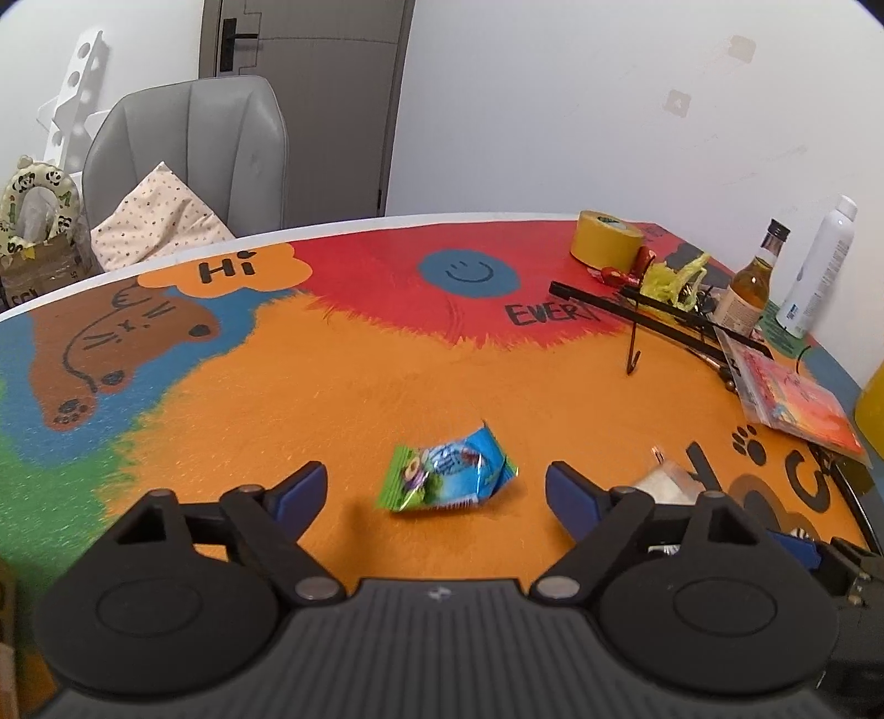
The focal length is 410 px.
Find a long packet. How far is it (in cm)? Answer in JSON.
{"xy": [462, 473], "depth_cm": 17.9}
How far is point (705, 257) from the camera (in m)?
0.345
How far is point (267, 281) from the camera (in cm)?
31.6
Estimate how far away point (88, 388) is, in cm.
20.0
